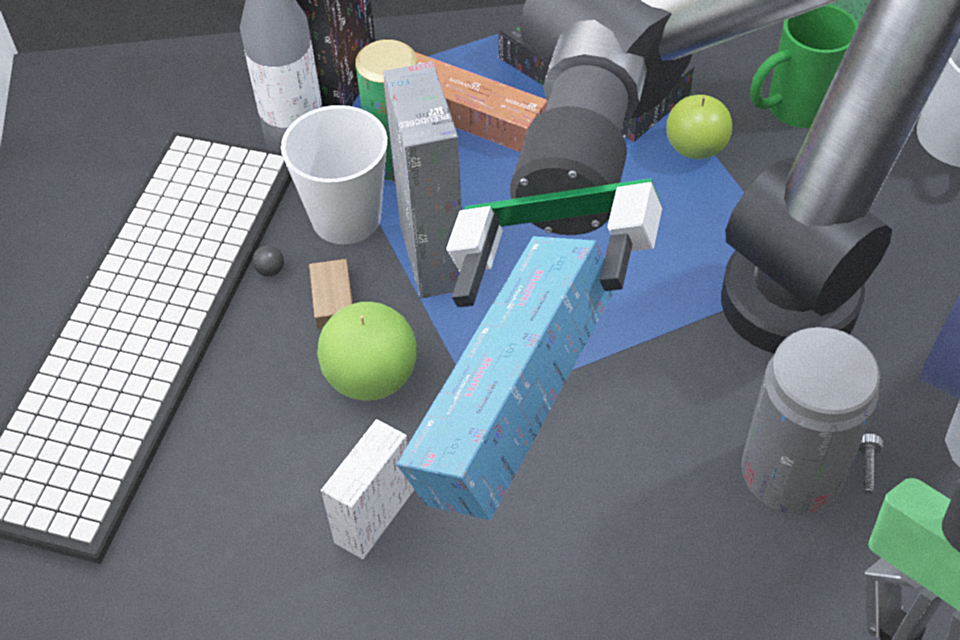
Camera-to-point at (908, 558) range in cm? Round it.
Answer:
approximately 71 cm
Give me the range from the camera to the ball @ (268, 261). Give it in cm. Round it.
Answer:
approximately 113 cm
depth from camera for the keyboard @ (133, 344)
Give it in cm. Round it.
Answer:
approximately 108 cm
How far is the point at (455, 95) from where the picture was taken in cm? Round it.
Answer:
approximately 123 cm
